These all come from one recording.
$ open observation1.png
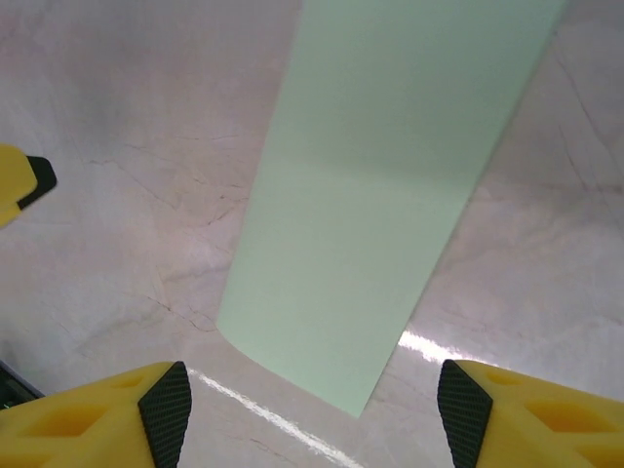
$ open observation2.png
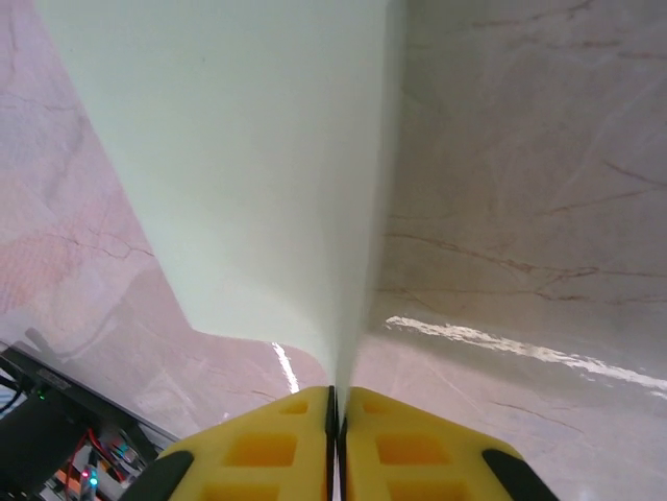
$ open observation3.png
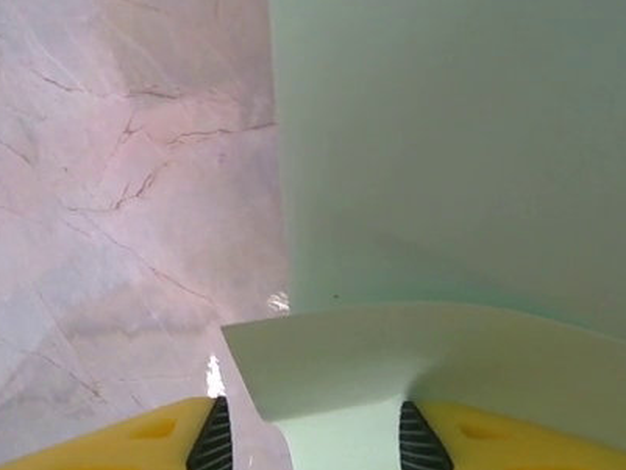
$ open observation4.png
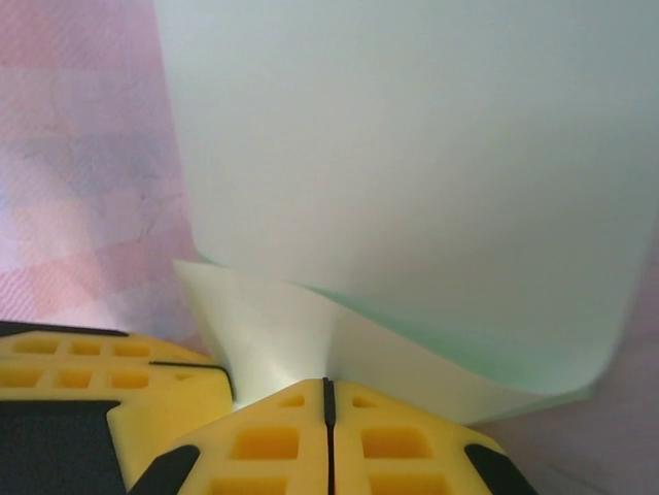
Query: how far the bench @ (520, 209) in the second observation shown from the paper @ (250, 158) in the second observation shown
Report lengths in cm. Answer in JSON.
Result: {"estimate_cm": 6}
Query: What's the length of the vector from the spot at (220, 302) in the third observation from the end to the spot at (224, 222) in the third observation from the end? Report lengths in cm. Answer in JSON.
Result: {"estimate_cm": 4}
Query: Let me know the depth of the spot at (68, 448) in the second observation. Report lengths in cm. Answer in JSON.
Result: {"estimate_cm": 33}
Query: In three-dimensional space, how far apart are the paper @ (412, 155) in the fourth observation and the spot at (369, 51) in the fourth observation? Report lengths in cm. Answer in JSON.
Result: {"estimate_cm": 2}
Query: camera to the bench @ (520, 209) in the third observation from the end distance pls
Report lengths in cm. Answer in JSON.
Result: {"estimate_cm": 7}
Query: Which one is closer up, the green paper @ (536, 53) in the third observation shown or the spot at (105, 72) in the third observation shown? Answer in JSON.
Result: {"estimate": "green paper @ (536, 53) in the third observation shown"}
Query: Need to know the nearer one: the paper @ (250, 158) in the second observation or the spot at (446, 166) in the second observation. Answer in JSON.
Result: {"estimate": "spot at (446, 166) in the second observation"}
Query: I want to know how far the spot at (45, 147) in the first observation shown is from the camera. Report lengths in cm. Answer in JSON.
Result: {"estimate_cm": 28}
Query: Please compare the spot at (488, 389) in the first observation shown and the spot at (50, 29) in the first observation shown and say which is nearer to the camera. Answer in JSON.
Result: {"estimate": "spot at (488, 389) in the first observation shown"}
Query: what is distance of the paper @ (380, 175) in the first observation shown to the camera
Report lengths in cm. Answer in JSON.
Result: {"estimate_cm": 17}
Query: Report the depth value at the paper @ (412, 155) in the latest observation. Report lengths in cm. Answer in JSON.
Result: {"estimate_cm": 7}
